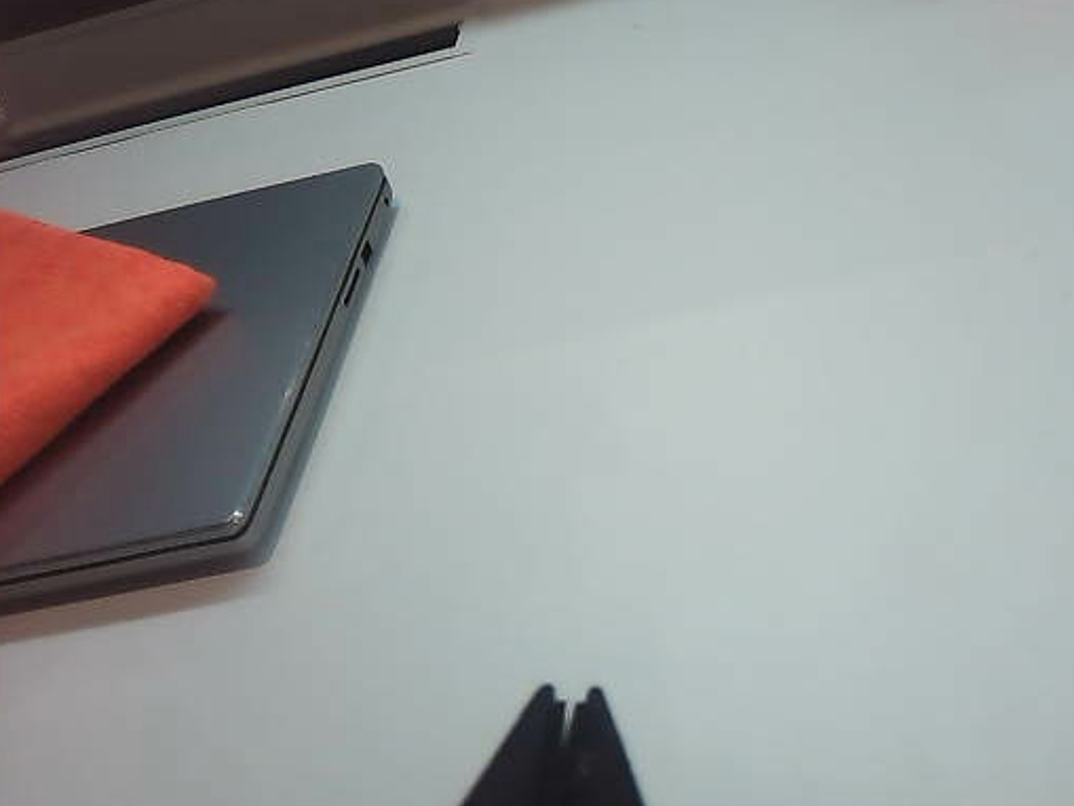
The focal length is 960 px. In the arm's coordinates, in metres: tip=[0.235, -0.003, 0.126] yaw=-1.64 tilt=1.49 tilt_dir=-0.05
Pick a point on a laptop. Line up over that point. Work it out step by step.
Laptop: pixel (165, 486)
Spot straight below the gripper: below the picture
Offset right in the picture ≈ -0.172 m
Offset up in the picture ≈ 0.158 m
Picture right, in the arm's axes = (cos(yaw), sin(yaw)) = (cos(-1.64), sin(-1.64)) = (-0.069, -0.998)
Picture up, in the arm's axes = (-sin(yaw), cos(yaw)) = (0.998, -0.069)
Move = offset right × picture right + offset up × picture up = -0.172 × (-0.069, -0.998) + 0.158 × (0.998, -0.069) = (0.170, 0.161) m
Goal = tip + move = (0.235, -0.003) + (0.170, 0.161) = (0.405, 0.158) m
Length of the move = √(0.170² + 0.161²) = 0.234 m
Lined up before moving (within 0.02 m)? 0.234 ≥ 0.02, so no
